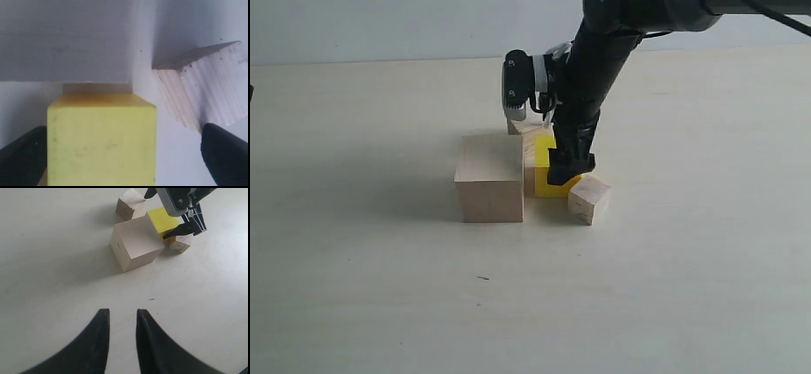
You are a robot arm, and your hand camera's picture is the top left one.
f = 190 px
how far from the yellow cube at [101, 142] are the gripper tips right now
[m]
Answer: about 0.020 meters
